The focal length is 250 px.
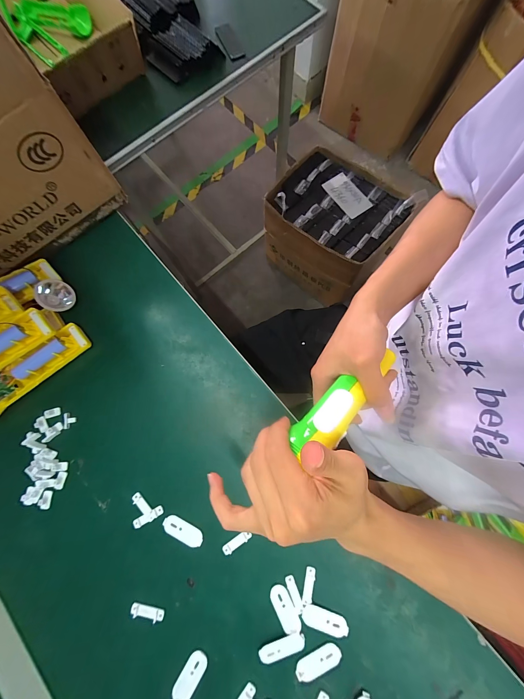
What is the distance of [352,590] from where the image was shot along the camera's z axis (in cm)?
29.3

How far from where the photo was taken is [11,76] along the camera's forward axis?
0.220 meters

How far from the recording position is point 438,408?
10.33 inches

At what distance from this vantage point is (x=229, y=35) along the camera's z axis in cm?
49.3

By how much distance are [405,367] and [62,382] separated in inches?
17.75

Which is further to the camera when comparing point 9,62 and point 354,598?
point 354,598

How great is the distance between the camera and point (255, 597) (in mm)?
290

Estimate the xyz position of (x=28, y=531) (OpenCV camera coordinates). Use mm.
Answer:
(-286, 221, 304)

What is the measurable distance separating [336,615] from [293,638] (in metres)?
0.052

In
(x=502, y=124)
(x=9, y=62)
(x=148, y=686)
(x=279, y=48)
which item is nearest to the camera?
(x=9, y=62)

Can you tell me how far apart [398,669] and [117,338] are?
19.87 inches

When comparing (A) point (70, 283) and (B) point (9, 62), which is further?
(A) point (70, 283)

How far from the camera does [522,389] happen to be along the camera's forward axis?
0.191 metres

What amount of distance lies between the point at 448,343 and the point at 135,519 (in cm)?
39.6

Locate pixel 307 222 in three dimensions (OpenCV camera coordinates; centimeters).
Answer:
(14.6, -41.6, 82.0)

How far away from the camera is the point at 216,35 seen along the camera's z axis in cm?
49.8

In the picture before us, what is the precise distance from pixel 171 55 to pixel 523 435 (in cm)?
76.1

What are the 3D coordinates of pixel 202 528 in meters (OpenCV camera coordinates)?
(-0.072, 0.213, 0.302)

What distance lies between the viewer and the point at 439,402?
0.863 ft

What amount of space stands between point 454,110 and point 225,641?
1750 mm

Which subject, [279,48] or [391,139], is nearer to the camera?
[279,48]

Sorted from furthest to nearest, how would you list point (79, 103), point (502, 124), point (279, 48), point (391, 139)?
1. point (391, 139)
2. point (279, 48)
3. point (79, 103)
4. point (502, 124)

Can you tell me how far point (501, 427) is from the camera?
200mm
